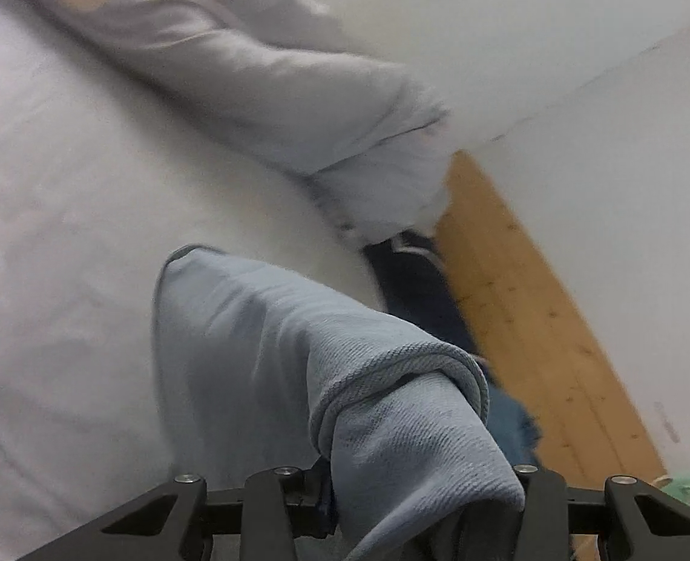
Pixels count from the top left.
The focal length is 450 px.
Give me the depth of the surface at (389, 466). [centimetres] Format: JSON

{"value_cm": 9.7}

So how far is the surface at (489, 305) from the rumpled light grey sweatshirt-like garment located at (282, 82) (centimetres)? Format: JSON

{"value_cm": 78.9}

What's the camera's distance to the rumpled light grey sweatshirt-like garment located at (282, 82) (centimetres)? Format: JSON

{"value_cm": 76.8}

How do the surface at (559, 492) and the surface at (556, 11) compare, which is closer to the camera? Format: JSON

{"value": "surface at (559, 492)"}

